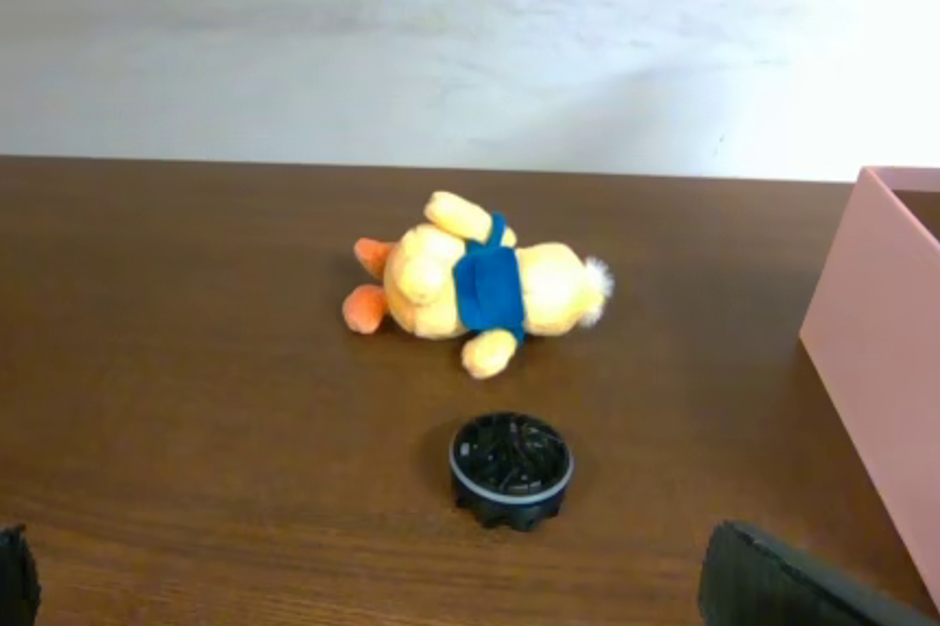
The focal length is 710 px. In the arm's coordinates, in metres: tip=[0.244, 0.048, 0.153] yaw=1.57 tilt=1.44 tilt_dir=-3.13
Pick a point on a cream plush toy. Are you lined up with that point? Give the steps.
Cream plush toy: at (465, 282)
Spot straight below the gripper: below the picture
Error right in the picture: about 0.045 m
Error up in the picture: about 0.265 m
Picture right, in the arm's axes = (cos(yaw), sin(yaw)) = (cos(1.57), sin(1.57)) = (0.001, 1.000)
Picture up, in the arm's axes = (-sin(yaw), cos(yaw)) = (-1.000, 0.001)
Move = error right * picture right + error up * picture up = 0.045 * (0.001, 1.000) + 0.265 * (-1.000, 0.001) = (-0.265, 0.045) m
Goal = tip + move = (0.244, 0.048) + (-0.265, 0.045) = (-0.021, 0.093) m
Distance to move = sqrt((-0.265)^2 + 0.045^2) = 0.269 m
Lined up (within 0.02 m)? 0.269 >= 0.02, so no
